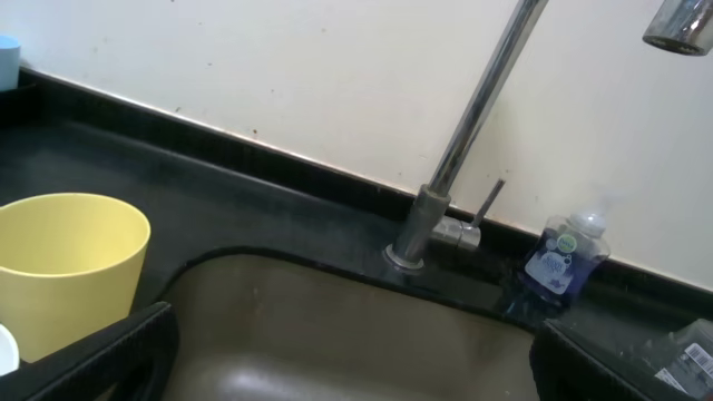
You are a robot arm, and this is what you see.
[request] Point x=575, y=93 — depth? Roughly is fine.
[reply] 0.44 m
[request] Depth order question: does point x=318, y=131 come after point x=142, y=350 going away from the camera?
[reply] yes
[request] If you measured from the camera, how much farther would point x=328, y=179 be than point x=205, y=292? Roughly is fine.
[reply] 0.14 m
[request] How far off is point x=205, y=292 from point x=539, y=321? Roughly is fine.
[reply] 0.36 m
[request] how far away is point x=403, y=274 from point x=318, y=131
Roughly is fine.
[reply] 0.21 m
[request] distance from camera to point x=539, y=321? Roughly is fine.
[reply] 0.42 m
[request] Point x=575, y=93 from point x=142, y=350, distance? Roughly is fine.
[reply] 0.51 m
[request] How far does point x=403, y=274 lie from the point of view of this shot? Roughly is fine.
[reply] 0.41 m
